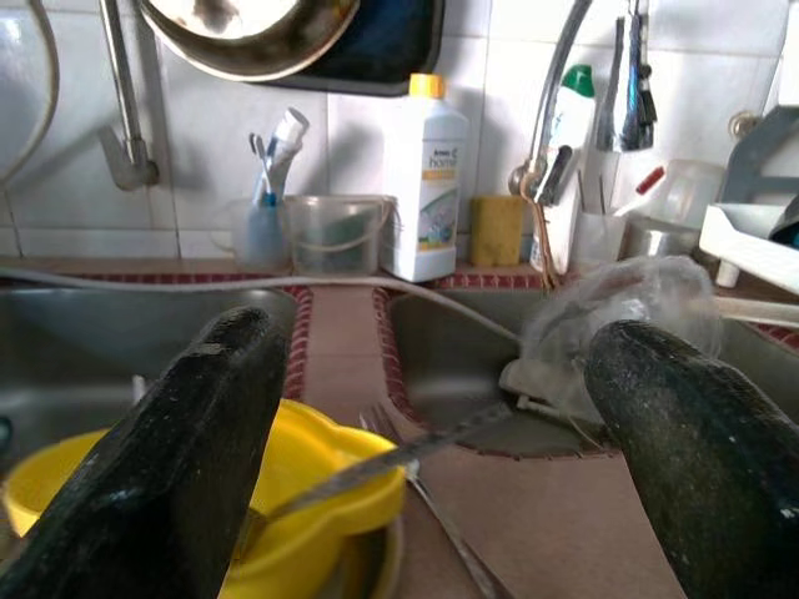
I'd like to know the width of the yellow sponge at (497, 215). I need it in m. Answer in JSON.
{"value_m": 0.065}
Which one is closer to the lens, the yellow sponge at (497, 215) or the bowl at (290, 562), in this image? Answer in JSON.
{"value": "bowl"}
